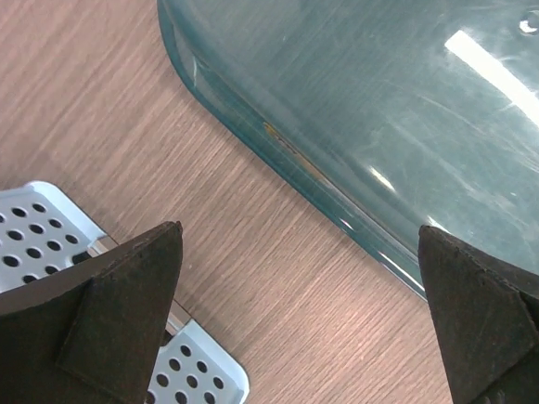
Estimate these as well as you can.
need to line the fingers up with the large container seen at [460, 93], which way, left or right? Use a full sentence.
With respect to the fingers, the large container seen at [460, 93] is located on the right.
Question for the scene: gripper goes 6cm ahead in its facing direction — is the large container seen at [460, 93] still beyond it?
yes
